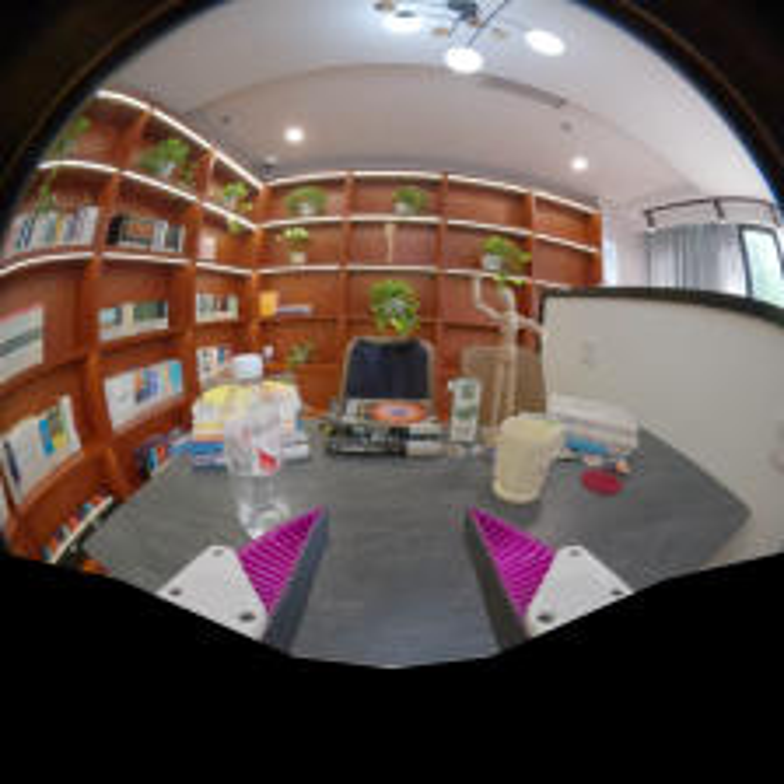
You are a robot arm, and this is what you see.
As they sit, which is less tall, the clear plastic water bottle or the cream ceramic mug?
The cream ceramic mug is less tall.
